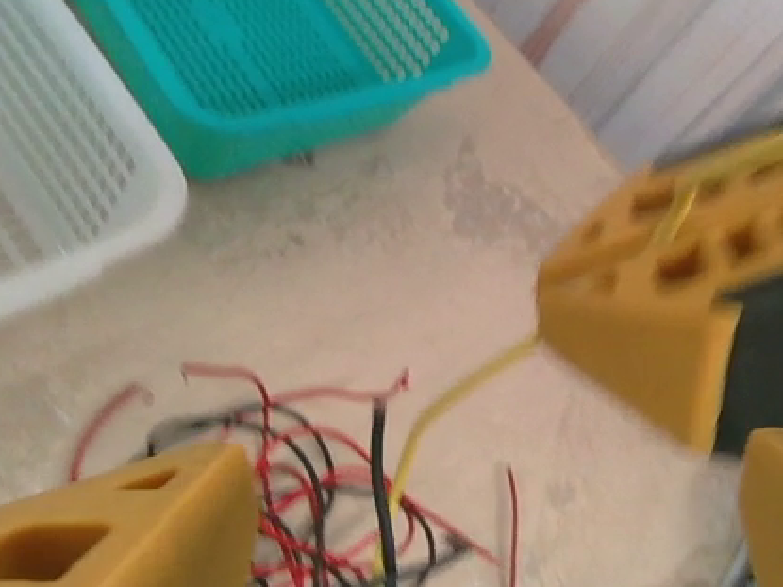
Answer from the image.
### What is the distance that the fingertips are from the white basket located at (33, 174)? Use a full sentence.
The distance separating the white basket located at (33, 174) from the fingertips is 43.4 cm.

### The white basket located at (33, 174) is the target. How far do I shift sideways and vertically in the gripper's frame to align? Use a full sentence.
The alignment correction needed for the white basket located at (33, 174) in gripper coordinates is 27.1 cm to the left and 10.6 cm down.

